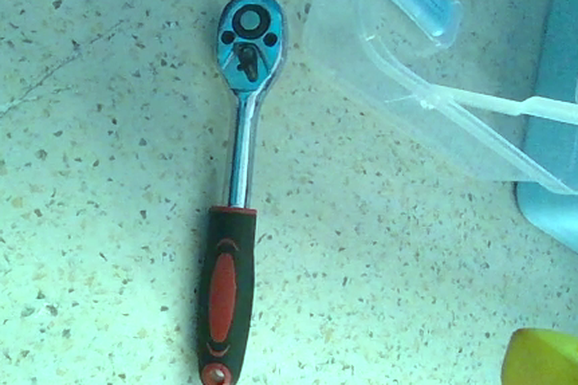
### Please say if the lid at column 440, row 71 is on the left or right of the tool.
right

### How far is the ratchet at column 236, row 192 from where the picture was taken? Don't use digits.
one hundred ninety-six millimetres

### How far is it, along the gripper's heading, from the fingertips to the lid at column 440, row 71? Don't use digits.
two hundred five millimetres

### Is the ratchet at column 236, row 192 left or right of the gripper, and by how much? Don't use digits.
left four millimetres

